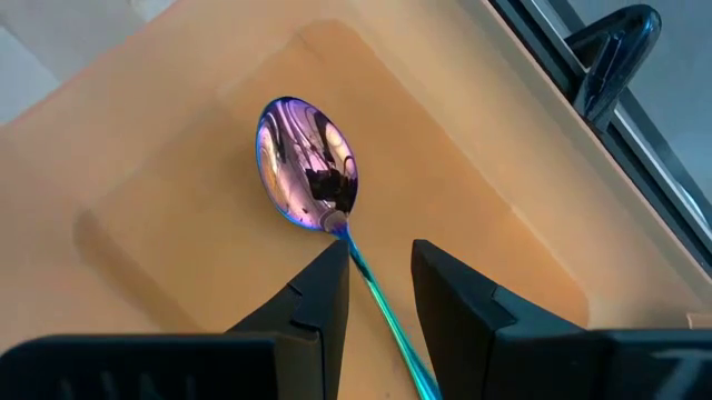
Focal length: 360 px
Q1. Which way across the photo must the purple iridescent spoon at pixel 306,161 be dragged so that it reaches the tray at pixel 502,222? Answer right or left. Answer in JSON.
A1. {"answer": "right"}

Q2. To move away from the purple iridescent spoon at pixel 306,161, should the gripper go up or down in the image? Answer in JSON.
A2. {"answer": "down"}

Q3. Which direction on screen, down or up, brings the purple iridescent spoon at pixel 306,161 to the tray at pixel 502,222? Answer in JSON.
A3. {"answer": "down"}

